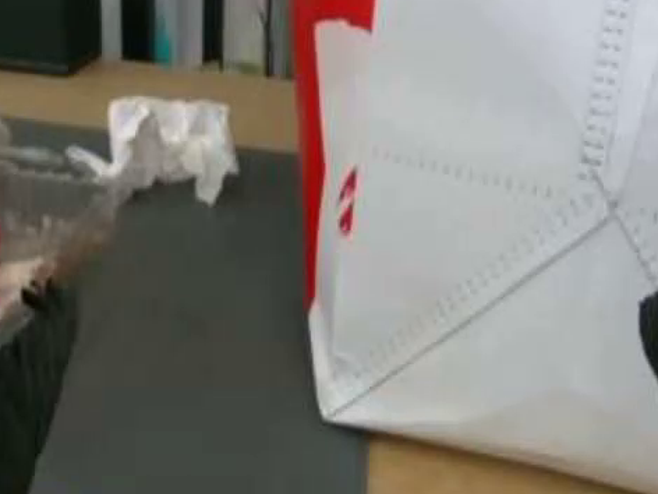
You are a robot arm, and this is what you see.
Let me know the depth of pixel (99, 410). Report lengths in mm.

300 millimeters.

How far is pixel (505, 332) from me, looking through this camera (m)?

0.278 meters.

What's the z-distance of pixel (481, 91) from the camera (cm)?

26.5 centimeters.

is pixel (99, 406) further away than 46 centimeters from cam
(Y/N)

N.

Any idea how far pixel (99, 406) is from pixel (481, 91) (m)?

0.193 meters.

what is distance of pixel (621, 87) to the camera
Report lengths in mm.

252 millimeters.

